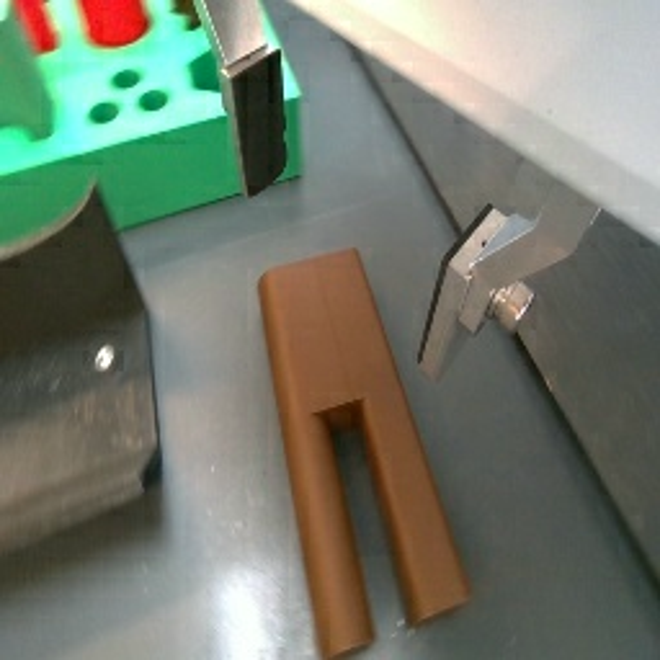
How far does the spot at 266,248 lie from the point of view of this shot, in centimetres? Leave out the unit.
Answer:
27.5
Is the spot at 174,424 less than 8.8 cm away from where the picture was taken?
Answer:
no
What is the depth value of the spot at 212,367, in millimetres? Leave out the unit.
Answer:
232
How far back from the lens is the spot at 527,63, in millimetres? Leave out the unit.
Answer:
61
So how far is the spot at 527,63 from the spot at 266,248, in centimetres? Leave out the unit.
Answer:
22.5
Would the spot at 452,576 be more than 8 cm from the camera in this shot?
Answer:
yes
